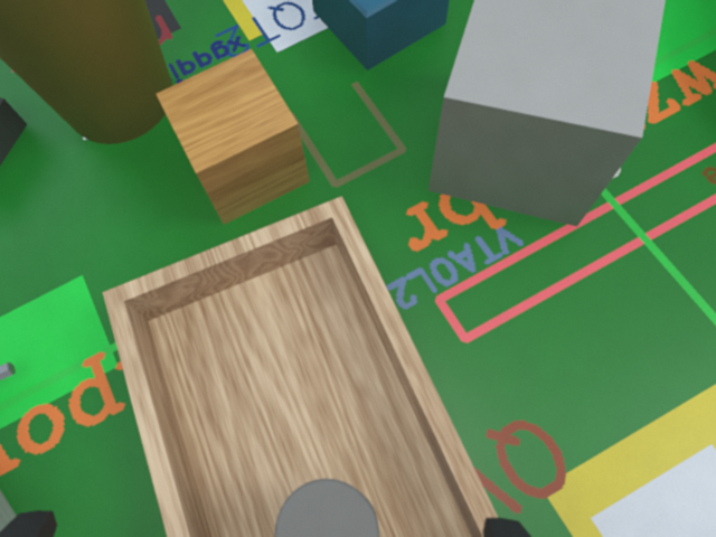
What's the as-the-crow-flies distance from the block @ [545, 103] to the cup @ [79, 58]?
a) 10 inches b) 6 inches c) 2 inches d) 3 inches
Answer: b)
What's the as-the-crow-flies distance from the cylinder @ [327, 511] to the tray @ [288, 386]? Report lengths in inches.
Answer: 3 inches.
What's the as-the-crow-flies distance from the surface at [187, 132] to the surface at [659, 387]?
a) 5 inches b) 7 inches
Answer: b)
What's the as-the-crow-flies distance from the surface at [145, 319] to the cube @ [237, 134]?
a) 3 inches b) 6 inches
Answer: a)
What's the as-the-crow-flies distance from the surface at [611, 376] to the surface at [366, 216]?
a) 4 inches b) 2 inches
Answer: a)
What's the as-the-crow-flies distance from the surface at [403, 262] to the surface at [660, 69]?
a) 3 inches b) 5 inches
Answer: b)
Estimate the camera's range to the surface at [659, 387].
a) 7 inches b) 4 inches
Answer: a)
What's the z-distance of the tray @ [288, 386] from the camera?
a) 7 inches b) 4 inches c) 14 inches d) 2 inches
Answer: a)
